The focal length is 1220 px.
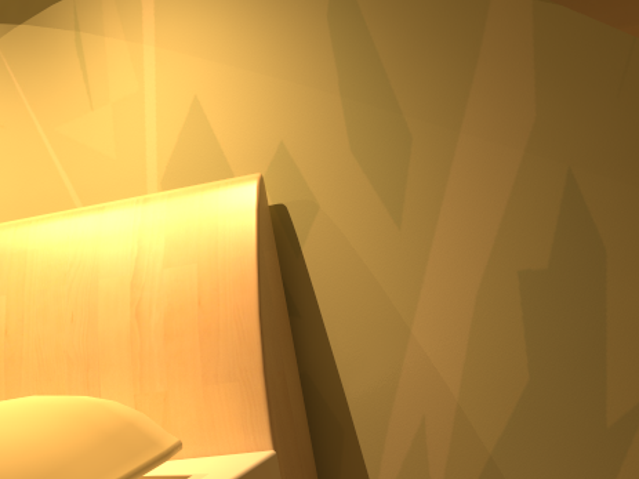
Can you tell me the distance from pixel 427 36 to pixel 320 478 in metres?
0.90

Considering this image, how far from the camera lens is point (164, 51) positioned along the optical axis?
8.31 feet

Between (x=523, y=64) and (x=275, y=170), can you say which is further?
(x=275, y=170)

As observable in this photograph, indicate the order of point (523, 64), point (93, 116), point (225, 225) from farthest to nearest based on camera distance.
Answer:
point (93, 116), point (225, 225), point (523, 64)

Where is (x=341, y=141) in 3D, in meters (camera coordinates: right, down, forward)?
(0.04, -0.19, 2.41)

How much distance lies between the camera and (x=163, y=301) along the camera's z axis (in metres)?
2.42

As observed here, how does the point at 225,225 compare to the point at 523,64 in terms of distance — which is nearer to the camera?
the point at 523,64

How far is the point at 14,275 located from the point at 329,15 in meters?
0.86

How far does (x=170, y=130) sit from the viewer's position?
2547 millimetres

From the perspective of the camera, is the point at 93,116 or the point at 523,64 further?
the point at 93,116

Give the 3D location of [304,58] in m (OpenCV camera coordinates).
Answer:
(-0.03, -0.36, 2.42)

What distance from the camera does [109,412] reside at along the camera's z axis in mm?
2143

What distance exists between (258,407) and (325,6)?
2.58 ft

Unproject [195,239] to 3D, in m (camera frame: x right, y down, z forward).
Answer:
(-0.25, 0.00, 2.43)

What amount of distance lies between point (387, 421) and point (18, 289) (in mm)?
811

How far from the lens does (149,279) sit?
96.2 inches

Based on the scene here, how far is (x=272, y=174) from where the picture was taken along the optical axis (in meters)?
2.47

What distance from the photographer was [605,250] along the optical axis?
2.25 meters

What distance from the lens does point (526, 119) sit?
7.45 ft

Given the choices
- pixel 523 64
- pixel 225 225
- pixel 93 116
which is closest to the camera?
pixel 523 64

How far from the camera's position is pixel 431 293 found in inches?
93.5

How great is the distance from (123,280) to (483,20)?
2.88 feet

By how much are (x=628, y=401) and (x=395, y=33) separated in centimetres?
81
